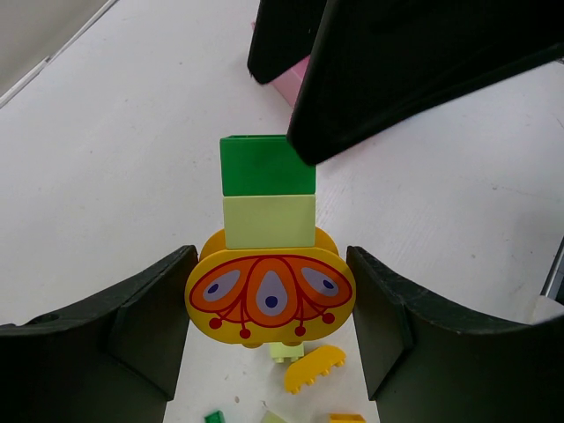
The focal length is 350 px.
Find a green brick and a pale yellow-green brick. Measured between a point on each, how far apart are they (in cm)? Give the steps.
Green brick: at (261, 165), depth: about 11.5 cm
Pale yellow-green brick: at (265, 220), depth: about 11.9 cm
Offset across the image: about 1.9 cm
Depth offset = 11.9 - 11.5 = 0.4 cm
Distance = sqrt(offset across the image^2 + depth offset^2) = sqrt(1.9^2 + 0.4^2) = 1.9 cm
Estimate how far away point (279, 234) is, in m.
0.120
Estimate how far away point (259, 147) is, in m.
0.114
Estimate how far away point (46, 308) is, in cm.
37.0
